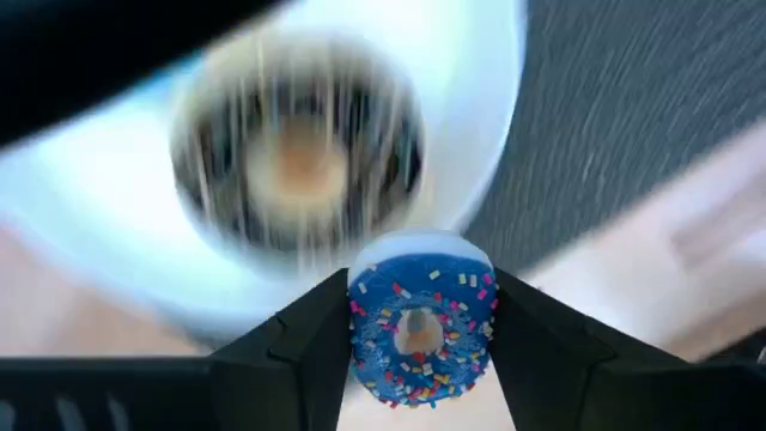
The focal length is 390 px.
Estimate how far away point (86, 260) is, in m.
0.154
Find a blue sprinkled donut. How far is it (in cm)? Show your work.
Pixel: (421, 274)
Opposite edges: (352, 319), (492, 319)
Apparent span = 492 - 352 = 140 px
True span: about 3.2 cm
Depth = focal length * true span / apparent span = 390 * 3.2 / 140 = 8.9 cm
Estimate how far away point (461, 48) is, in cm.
13.1
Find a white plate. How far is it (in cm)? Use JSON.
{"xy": [89, 201], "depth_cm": 15.0}
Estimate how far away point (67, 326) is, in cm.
19.6
